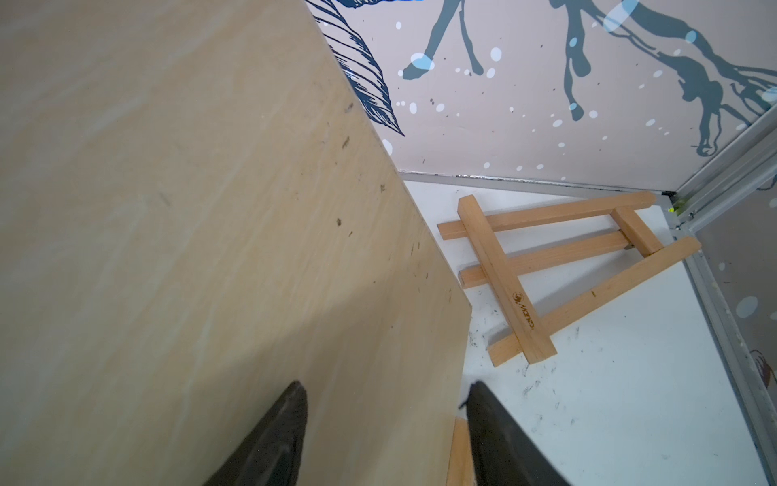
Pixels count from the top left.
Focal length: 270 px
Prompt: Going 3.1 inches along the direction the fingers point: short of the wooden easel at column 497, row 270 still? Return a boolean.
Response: True

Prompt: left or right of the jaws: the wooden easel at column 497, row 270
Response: Right.

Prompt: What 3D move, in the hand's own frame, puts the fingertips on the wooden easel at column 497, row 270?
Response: 4.7 inches right; 2.9 inches down; 7.6 inches forward.

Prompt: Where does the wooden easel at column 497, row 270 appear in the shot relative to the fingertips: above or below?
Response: Above.

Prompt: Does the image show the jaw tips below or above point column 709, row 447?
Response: Above.

